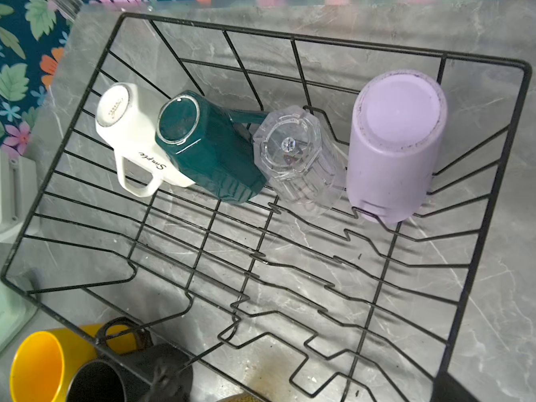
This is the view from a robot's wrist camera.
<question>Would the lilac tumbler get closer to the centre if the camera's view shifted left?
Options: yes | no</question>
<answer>no</answer>
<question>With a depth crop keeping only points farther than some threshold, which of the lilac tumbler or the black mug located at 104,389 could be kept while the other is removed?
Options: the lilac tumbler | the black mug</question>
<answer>the black mug</answer>
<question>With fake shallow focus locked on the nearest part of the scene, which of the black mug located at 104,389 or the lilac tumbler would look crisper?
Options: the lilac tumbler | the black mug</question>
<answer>the lilac tumbler</answer>
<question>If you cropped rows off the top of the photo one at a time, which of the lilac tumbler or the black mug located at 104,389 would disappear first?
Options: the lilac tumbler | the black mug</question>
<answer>the lilac tumbler</answer>
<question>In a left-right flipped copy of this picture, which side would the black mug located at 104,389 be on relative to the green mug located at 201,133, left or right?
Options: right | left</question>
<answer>right</answer>
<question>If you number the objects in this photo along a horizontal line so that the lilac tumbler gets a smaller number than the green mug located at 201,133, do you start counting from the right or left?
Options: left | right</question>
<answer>right</answer>
